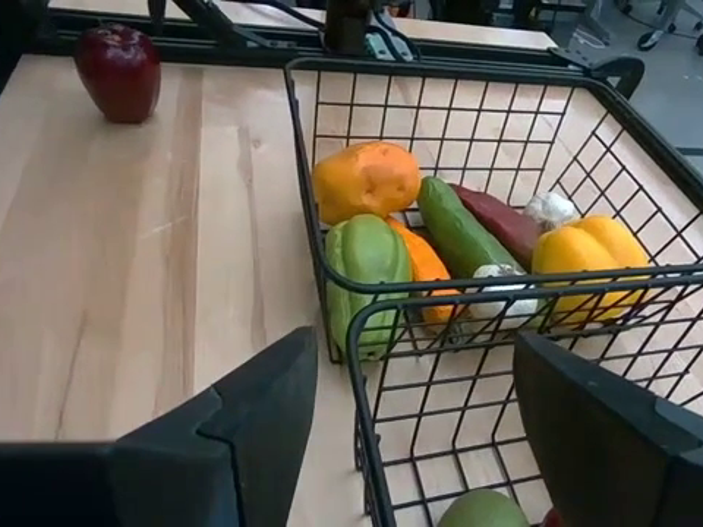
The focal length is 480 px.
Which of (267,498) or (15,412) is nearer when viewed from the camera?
(267,498)

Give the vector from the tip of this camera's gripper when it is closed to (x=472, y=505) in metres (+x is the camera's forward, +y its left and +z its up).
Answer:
(0.135, -0.047, -0.107)

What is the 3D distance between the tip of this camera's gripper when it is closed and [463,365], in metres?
0.251

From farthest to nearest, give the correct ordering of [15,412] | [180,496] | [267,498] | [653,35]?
[653,35], [15,412], [267,498], [180,496]

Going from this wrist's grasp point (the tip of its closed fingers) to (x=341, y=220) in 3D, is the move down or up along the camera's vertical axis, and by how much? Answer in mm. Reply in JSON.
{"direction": "up", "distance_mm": 53}

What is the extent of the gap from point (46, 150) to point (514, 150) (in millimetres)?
477

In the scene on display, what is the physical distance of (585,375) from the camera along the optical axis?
0.260ft

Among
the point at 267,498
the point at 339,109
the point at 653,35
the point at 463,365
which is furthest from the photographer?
the point at 653,35

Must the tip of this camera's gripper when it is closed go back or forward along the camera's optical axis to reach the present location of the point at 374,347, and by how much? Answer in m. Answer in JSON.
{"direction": "forward", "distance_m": 0.199}

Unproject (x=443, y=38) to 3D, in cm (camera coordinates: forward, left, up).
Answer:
(69.9, -13.7, 33.3)

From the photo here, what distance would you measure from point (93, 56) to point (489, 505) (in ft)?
1.498

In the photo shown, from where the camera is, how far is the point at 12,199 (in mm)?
387

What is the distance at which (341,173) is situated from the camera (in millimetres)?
359

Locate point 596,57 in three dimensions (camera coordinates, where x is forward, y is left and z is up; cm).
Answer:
(291.0, -154.8, 129.8)

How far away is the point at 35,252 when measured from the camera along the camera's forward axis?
35.7 cm

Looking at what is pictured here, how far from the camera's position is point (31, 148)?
430 millimetres

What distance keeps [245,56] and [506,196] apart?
0.344 meters

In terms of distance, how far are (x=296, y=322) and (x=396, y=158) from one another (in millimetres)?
147

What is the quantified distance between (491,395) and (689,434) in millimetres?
285

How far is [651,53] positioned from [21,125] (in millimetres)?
3825

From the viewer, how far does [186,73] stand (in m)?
0.548

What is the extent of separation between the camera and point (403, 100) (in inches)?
23.06

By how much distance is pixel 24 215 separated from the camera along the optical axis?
0.379 meters

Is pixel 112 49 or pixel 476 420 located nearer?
pixel 476 420

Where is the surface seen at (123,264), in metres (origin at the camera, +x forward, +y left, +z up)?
(0.361, 0.168, -0.001)

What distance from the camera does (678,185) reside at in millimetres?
540

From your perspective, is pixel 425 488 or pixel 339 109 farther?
pixel 339 109
